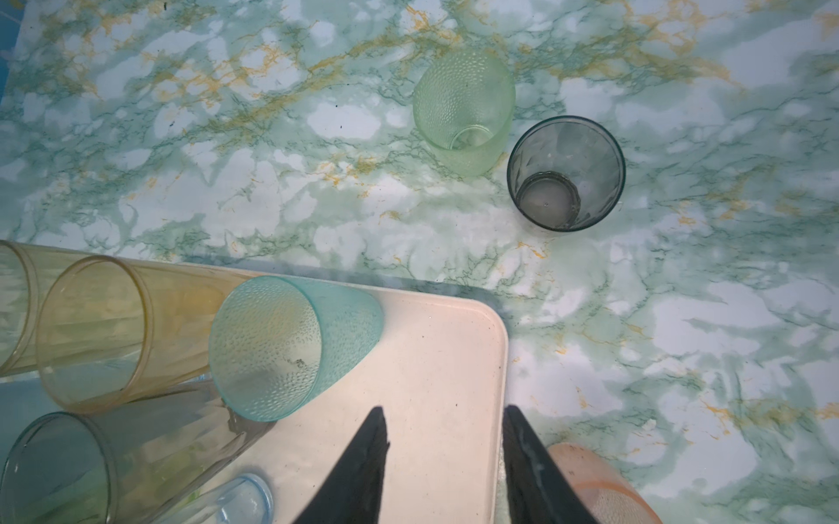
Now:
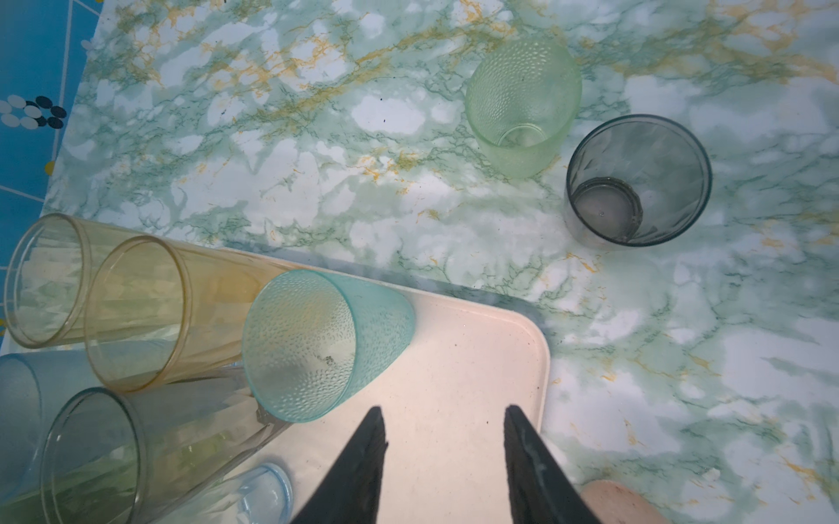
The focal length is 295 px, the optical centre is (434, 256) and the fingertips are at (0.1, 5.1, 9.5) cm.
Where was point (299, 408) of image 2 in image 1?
[271, 409]
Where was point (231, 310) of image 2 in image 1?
[195, 323]
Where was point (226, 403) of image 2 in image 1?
[196, 415]
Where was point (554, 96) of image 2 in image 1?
[496, 99]
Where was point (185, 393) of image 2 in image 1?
[153, 409]
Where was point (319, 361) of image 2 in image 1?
[290, 365]
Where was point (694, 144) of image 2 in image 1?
[611, 140]
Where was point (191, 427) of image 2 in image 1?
[160, 442]
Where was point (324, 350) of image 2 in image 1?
[294, 354]
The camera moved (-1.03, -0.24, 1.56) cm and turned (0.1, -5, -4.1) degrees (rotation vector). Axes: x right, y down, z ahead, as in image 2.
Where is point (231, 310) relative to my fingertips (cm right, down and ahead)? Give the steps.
In image 1: (195, 323)
Lens distortion: small
Corrected for the turn = (195, 323) rotated by (-0.1, 5, 4.1) degrees = (231, 304)
Parallax in y = 304 − 310 = -6 px, too small to triangulate
Depth by eye ≈ 18.6 cm
Right of the camera ≈ -13.0 cm
Down from the camera ≈ 3.2 cm
Offset = (right, down, depth) − fingertips = (-13.0, 3.2, 18.6) − (0.1, 5.1, 9.5) = (-13.1, -1.9, 9.1) cm
Would closing now pinch that exact spot? no
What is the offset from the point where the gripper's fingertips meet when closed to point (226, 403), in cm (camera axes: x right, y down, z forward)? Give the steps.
In image 1: (196, 415)
Lens distortion: small, but non-square pixels can throw off triangulation
Depth by eye ≈ 21.5 cm
Right of the camera ≈ -15.4 cm
Down from the camera ≈ 10.1 cm
Offset = (right, down, depth) − fingertips = (-15.4, 10.1, 21.5) − (0.1, 5.1, 9.5) = (-15.5, 5.0, 12.0) cm
Would closing now pinch that exact spot? no
